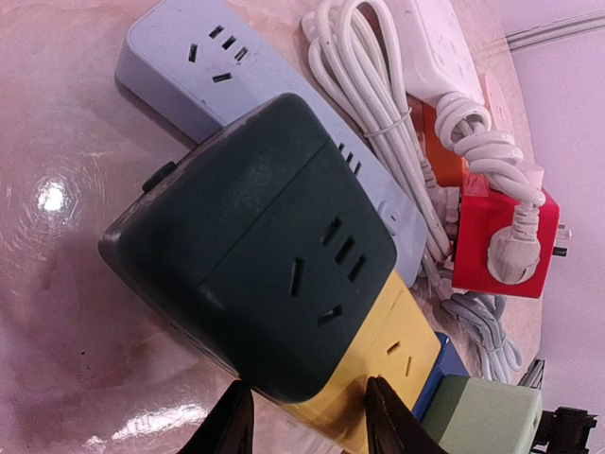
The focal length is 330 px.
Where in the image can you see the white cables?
(378, 104)

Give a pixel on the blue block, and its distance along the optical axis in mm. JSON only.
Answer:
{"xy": [446, 365], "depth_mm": 128}

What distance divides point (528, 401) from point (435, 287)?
0.123 metres

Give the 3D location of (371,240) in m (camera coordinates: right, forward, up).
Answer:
(0.017, 0.084, -0.003)

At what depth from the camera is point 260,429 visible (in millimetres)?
136

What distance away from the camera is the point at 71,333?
92 millimetres

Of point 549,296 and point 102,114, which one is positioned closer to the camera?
point 102,114

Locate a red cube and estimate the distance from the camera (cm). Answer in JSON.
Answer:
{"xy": [472, 232], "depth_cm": 17.2}

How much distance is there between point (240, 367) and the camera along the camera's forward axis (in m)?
0.064

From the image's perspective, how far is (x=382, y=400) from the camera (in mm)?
77

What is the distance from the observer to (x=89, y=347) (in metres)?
0.095

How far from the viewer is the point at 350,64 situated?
6.04 inches

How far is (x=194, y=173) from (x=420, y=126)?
19.0 cm

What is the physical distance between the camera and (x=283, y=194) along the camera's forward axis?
2.64 inches

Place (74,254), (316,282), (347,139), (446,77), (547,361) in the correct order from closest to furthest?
(316,282) < (74,254) < (347,139) < (446,77) < (547,361)

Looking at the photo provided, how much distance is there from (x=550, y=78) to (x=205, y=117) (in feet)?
2.619

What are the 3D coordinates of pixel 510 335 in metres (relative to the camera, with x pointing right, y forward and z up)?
(0.284, 0.381, -0.147)

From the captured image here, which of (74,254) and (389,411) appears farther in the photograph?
(74,254)

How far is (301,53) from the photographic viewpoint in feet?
0.547

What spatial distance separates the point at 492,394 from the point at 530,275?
0.267ft
